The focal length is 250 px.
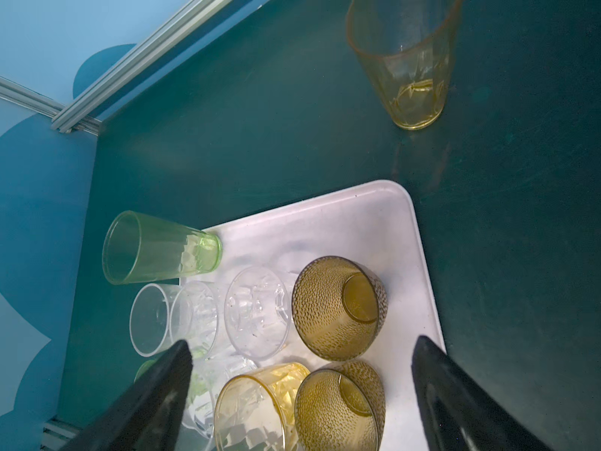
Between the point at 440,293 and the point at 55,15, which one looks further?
the point at 55,15

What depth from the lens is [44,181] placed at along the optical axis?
0.614 meters

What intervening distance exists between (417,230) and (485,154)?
100mm

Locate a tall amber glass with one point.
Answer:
[405,66]

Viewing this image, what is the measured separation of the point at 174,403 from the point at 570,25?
1.394ft

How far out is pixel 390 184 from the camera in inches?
11.64

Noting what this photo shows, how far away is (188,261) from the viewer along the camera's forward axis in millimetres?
353

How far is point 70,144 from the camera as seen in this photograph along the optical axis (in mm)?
670

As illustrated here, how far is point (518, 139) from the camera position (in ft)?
0.835

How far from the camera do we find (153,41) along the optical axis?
0.485 meters

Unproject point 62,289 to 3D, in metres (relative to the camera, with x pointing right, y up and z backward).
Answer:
(-0.594, -0.147, -0.620)

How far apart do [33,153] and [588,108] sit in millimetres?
1005

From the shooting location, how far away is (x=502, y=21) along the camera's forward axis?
0.276 metres

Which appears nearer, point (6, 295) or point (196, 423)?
point (196, 423)

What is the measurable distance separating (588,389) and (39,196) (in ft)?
3.205

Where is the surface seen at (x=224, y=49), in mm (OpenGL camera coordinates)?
(-157, 338, -500)

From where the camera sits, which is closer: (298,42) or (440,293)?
(440,293)

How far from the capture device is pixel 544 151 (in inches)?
9.63
